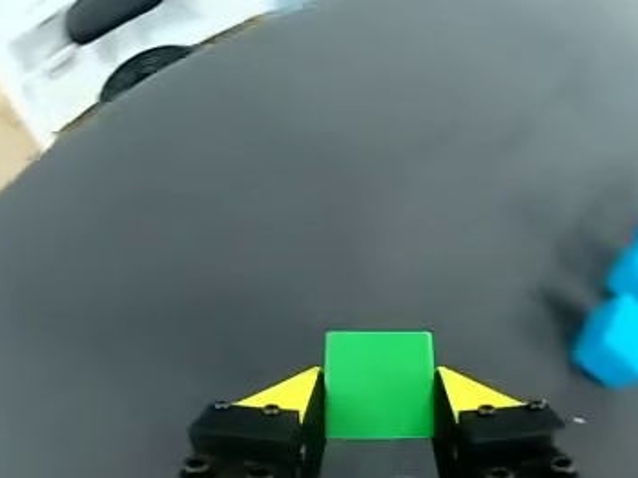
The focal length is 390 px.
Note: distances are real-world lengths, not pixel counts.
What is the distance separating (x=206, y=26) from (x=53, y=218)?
4.611 ft

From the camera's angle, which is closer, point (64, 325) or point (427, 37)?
point (64, 325)

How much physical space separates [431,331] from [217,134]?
6.36 inches

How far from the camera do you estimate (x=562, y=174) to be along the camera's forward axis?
0.651 ft

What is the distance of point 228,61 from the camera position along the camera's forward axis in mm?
254

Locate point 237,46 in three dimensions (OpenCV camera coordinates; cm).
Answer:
(-6.6, -14.4, 26.3)

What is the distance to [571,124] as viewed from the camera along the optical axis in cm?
21.9

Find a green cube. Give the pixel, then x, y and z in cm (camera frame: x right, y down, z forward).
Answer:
(380, 385), at (1.6, 4.0, 9.9)

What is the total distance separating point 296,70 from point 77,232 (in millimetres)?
174

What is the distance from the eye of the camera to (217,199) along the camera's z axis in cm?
19.6

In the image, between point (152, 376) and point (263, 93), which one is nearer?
point (152, 376)

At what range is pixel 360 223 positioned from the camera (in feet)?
0.613

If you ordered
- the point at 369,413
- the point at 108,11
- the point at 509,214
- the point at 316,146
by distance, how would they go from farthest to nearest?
the point at 108,11
the point at 316,146
the point at 509,214
the point at 369,413

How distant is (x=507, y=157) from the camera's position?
205 mm

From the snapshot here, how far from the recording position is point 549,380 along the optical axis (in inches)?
5.68

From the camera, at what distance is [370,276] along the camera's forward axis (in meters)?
0.174

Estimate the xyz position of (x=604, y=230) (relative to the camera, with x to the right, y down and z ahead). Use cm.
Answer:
(16.5, -0.4, 17.9)

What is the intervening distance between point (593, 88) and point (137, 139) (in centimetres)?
34.9
